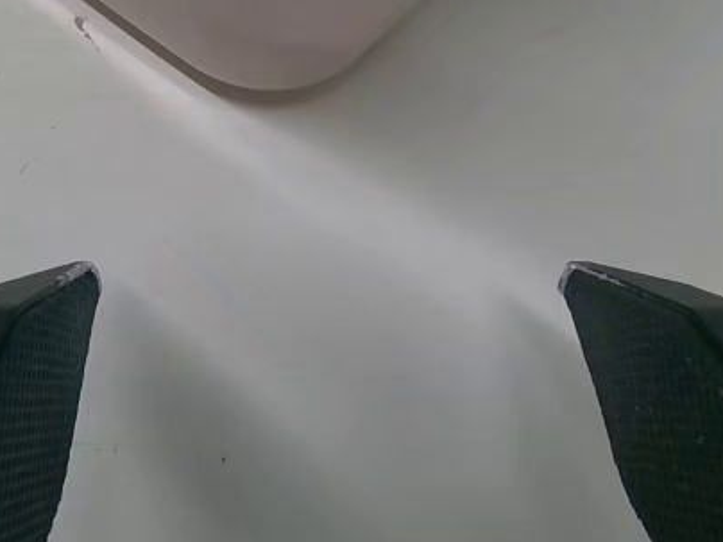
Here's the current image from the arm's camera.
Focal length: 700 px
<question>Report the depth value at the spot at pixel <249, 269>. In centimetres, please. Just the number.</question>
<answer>13.1</answer>
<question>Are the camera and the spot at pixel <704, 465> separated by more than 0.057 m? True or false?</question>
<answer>True.</answer>
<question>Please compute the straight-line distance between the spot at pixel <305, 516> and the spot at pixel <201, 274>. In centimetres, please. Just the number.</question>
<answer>4.5</answer>
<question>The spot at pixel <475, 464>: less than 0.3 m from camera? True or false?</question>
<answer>True.</answer>
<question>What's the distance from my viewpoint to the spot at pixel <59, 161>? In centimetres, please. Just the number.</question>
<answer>12.7</answer>
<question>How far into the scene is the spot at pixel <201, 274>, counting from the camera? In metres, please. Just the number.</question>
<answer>0.128</answer>
